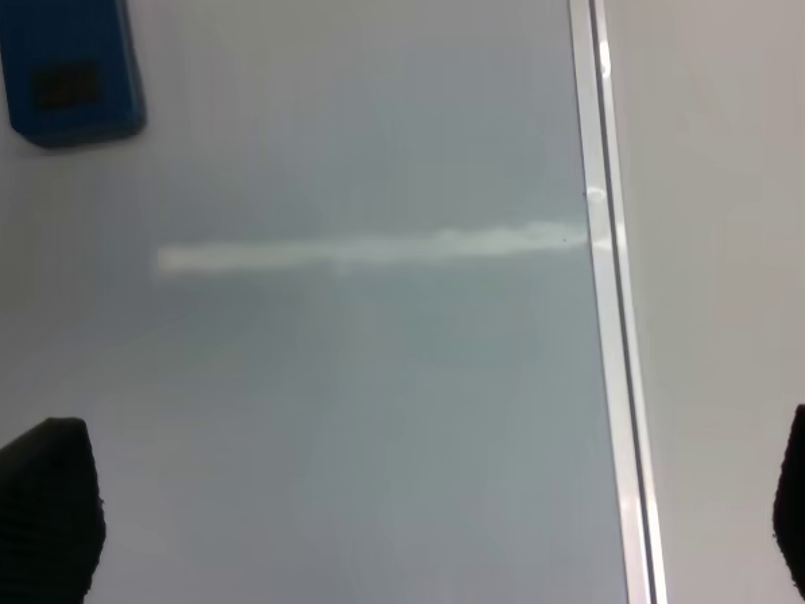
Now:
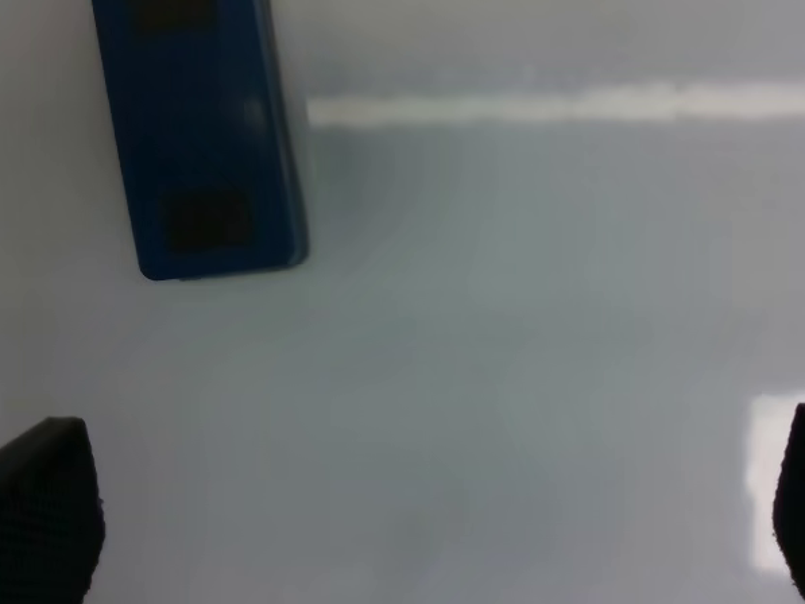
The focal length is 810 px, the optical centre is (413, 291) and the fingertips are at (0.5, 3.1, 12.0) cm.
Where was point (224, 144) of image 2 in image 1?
[83, 35]
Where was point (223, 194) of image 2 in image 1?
[80, 69]
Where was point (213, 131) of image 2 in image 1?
[76, 26]
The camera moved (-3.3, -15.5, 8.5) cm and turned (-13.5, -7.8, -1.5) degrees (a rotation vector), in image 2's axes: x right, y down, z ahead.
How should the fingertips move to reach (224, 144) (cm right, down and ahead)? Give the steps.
Same point in image 1: (83, 35)
Lens distortion: small
Without the rotation = (83, 35) rotated by (13.5, 7.8, 1.5) degrees = (187, -186)
Shift in y = -186 − 144 = -330 px
Pixels from centre = -186 − 291 = -477 px
Depth = (focal length × move down − pixels from centre × move ahead) ÷ shift = (810 × (-15.5) − (-477) × 8.5) ÷ (-330) = (-12555 − (-4054.5)) ÷ (-330) = -8500.5 ÷ (-330) = 25.8 cm
Right of the camera = (x − centre x) × depth ÷ focal length = (224 − 413) × 25.8 ÷ 810 = -6.0 cm
Down from the camera = (y − centre y) × depth ÷ focal length = (144 − 291) × 25.8 ÷ 810 = -4.7 cm
From the fingertips = (right, down, depth) − fingertips = (-6.0, -4.7, 25.8) − (0.5, 3.1, 12.0) = (-6.5, -7.8, 13.8) cm
Would closing now pinch that exact spot? no
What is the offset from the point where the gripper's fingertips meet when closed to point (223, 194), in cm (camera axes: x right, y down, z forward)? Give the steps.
Same point in image 1: (80, 69)
Lens distortion: small
Without the rotation = (80, 69) rotated by (13.5, 7.8, 1.5) degrees = (186, -146)
Shift in y = -146 − 194 = -340 px
Pixels from centre = -146 − 291 = -437 px
Depth = (focal length × move down − pixels from centre × move ahead) ÷ shift = (810 × (-15.5) − (-437) × 8.5) ÷ (-340) = (-12555 − (-3714.5)) ÷ (-340) = -8840.5 ÷ (-340) = 26.0 cm
Right of the camera = (x − centre x) × depth ÷ focal length = (223 − 413) × 26.0 ÷ 810 = -6.1 cm
Down from the camera = (y − centre y) × depth ÷ focal length = (194 − 291) × 26.0 ÷ 810 = -3.1 cm
From the fingertips = (right, down, depth) − fingertips = (-6.1, -3.1, 26.0) − (0.5, 3.1, 12.0) = (-6.6, -6.2, 14.0) cm
Would closing now pinch that exact spot? no
